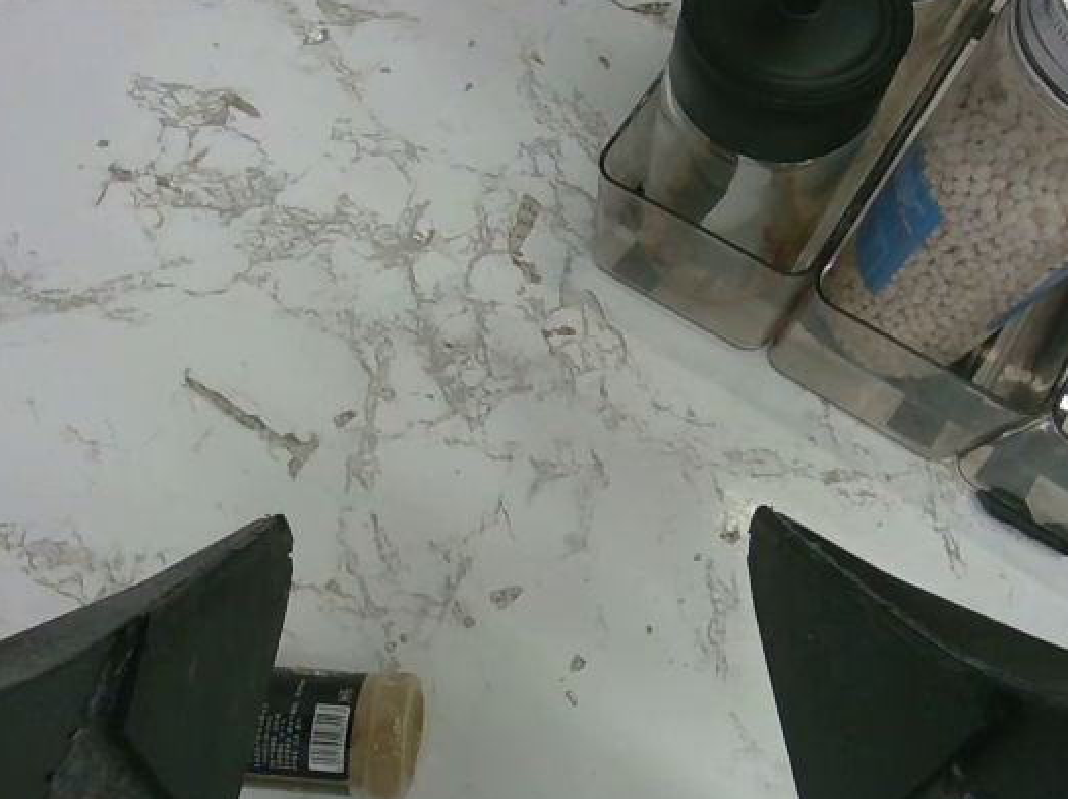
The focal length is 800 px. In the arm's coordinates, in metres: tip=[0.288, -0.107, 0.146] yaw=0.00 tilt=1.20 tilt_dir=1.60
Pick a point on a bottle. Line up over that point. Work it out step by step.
Bottle: pixel (336, 732)
Where the gripper would land: (554, 610)
Gap right in the picture ~ -0.063 m
Gap up in the picture ~ -0.039 m
Picture right, in the arm's axes = (cos(yaw), sin(yaw)) = (cos(0.00), sin(0.00)) = (1.000, 0.000)
Picture up, in the arm's axes = (-sin(yaw), cos(yaw)) = (0.000, 1.000)
Move = gap right * picture right + gap up * picture up = -0.063 * (1.000, 0.000) + (-0.039) * (0.000, 1.000) = (-0.063, -0.039) m
Goal = tip + move = (0.288, -0.107) + (-0.063, -0.039) = (0.225, -0.146) m
Distance to move = sqrt((-0.063)**2 + (-0.039)**2) = 0.074 m
Already lined up (within 0.02 m)? 0.074 >= 0.02, so no
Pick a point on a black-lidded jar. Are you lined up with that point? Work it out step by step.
Black-lidded jar: pixel (780, 76)
Where the gripper would land: (554, 610)
Gap right in the picture ~ 0.066 m
Gap up in the picture ~ 0.122 m
Picture right, in the arm's axes = (cos(yaw), sin(yaw)) = (cos(0.00), sin(0.00)) = (1.000, 0.000)
Picture up, in the arm's axes = (-sin(yaw), cos(yaw)) = (0.000, 1.000)
Move = gap right * picture right + gap up * picture up = 0.066 * (1.000, 0.000) + 0.122 * (0.000, 1.000) = (0.066, 0.122) m
Goal = tip + move = (0.288, -0.107) + (0.066, 0.122) = (0.354, 0.015) m
Distance to move = sqrt(0.066**2 + 0.122**2) = 0.139 m
Lined up (within 0.02 m)? 0.139 >= 0.02, so no
